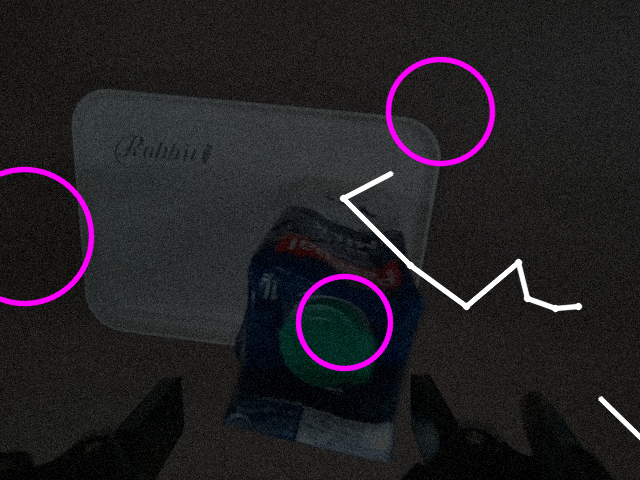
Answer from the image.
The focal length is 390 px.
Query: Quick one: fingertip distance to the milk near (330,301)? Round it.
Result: 0.04 metres.
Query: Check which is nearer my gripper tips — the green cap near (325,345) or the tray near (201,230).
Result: The green cap.
